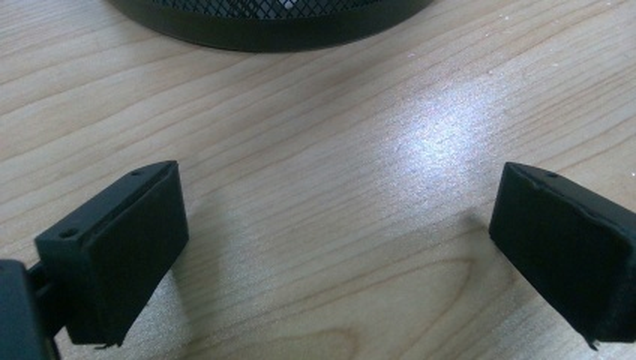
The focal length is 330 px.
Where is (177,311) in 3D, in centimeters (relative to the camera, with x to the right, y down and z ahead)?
(-4.0, 3.7, 9.1)

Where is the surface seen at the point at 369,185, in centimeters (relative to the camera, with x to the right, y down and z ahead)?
(1.7, 0.2, 10.6)

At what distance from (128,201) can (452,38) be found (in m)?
0.128

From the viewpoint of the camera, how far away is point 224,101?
118 millimetres

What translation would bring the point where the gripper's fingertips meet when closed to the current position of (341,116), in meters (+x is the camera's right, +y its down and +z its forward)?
(-0.002, -0.025, 0.005)

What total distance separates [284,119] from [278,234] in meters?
0.041

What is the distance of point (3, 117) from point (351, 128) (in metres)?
0.124

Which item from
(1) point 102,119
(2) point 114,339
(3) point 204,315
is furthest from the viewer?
(1) point 102,119

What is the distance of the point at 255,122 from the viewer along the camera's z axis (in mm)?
115

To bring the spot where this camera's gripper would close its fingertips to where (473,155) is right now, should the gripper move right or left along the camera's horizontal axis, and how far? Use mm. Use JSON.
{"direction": "right", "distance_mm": 43}

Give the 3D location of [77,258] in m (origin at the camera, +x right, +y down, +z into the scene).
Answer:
(-0.041, 0.013, 0.054)

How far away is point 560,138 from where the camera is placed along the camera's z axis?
0.371ft

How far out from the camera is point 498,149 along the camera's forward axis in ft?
0.366

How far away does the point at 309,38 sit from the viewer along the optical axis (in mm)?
122

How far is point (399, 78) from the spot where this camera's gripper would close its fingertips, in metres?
0.047

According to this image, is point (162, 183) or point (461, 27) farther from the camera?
point (461, 27)

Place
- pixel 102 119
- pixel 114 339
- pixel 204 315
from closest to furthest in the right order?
1. pixel 114 339
2. pixel 204 315
3. pixel 102 119

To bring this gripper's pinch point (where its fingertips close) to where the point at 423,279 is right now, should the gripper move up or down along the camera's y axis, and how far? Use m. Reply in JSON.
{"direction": "down", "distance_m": 0.027}

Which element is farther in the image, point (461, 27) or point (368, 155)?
point (461, 27)

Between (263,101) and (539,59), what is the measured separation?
10.9cm

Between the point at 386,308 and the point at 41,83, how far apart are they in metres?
0.146

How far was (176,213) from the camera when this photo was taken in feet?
0.274

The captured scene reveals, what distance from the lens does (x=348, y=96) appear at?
4.69 inches

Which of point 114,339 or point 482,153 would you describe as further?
point 482,153

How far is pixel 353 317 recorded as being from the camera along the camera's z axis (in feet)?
0.300

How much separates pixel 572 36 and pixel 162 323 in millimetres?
180

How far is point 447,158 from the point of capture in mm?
110
